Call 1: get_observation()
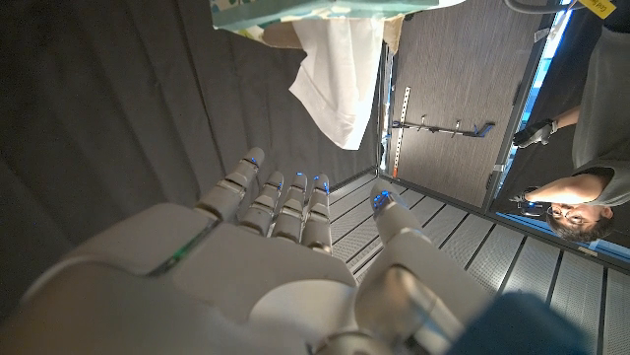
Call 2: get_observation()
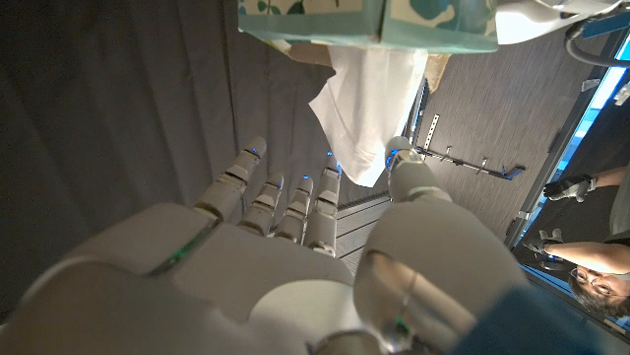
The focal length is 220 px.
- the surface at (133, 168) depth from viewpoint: 2 ft.
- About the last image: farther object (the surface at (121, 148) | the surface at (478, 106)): The surface at (478, 106).
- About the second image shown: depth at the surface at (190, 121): 2 ft.
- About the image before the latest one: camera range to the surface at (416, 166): 8 ft.
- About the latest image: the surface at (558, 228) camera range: 5 ft.
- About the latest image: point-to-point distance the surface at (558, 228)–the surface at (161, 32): 8 ft.
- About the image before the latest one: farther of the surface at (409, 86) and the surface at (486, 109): The surface at (409, 86).
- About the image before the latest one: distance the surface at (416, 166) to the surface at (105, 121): 8 ft.
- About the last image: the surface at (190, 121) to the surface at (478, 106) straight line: 7 ft.
